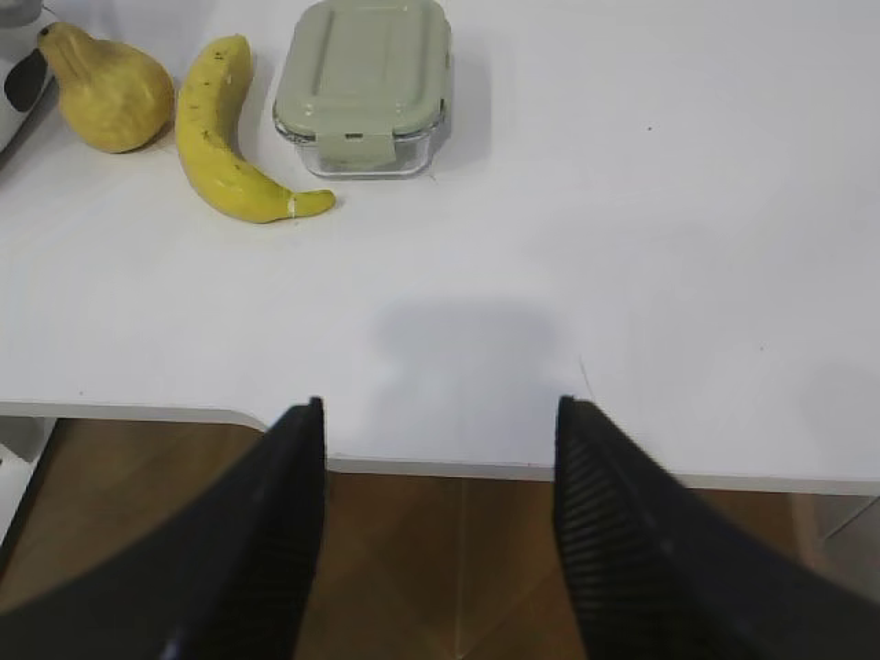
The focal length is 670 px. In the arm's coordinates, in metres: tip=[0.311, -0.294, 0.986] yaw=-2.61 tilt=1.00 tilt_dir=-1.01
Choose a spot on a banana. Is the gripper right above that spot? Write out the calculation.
Banana: pixel (227, 136)
Spot straight below the gripper: (451, 620)
Gap right in the image ≈ -0.141 m
Gap up in the image ≈ 0.296 m
Image right, in the arm's axes = (cos(yaw), sin(yaw)) = (cos(-2.61), sin(-2.61)) = (-0.862, -0.507)
Image up, in the arm's axes = (-sin(yaw), cos(yaw)) = (0.507, -0.862)
Move = gap right * image right + gap up * image up = -0.141 * (-0.862, -0.507) + 0.296 * (0.507, -0.862) = (0.272, -0.184) m
Target = tip + move = (0.311, -0.294) + (0.272, -0.184) = (0.583, -0.478) m
Distance to move = sqrt(0.272^2 + (-0.184)^2) = 0.328 m
Lined up (within 0.02 m)? 0.328 >= 0.02, so no
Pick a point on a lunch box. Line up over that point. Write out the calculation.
Lunch box: pixel (366, 85)
Spot straight below the gripper: (451, 620)
Gap right in the image ≈ -0.043 m
Gap up in the image ≈ 0.291 m
Image right, in the arm's axes = (cos(yaw), sin(yaw)) = (cos(-2.61), sin(-2.61)) = (-0.862, -0.507)
Image up, in the arm's axes = (-sin(yaw), cos(yaw)) = (0.507, -0.862)
Move = gap right * image right + gap up * image up = -0.043 * (-0.862, -0.507) + 0.291 * (0.507, -0.862) = (0.185, -0.229) m
Target = tip + move = (0.311, -0.294) + (0.185, -0.229) = (0.496, -0.523) m
Distance to move = sqrt(0.185^2 + (-0.229)^2) = 0.294 m
Lined up before the move (within 0.02 m)? 0.294 >= 0.02, so no
